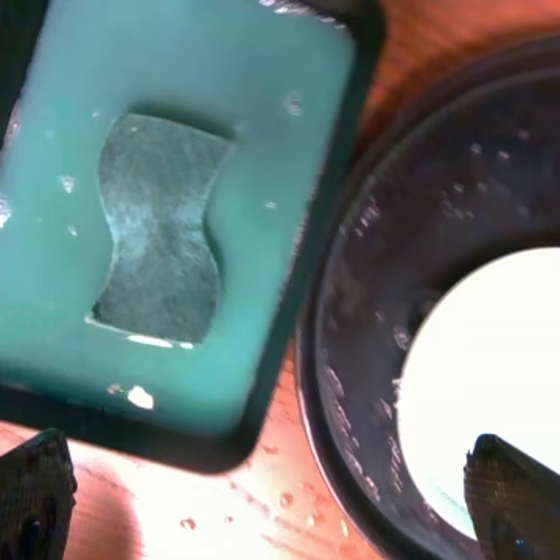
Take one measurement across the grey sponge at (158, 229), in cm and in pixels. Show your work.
Real span ~ 11.8 cm
Edges: (152, 336), (166, 122)
Span in the image = sqrt((166 - 152)**2 + (336 - 122)**2) = 214 px
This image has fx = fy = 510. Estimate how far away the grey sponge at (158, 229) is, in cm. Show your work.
Distance = focal length * real span / span in the image = 510 * 11.8 / 214 = 28.1 cm
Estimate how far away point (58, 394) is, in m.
0.29
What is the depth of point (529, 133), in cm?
30.5
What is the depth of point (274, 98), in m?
0.29
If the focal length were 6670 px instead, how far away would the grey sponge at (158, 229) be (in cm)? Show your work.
Distance = focal length * real span / span in the image = 6670 * 11.8 / 214 = 367.8 cm
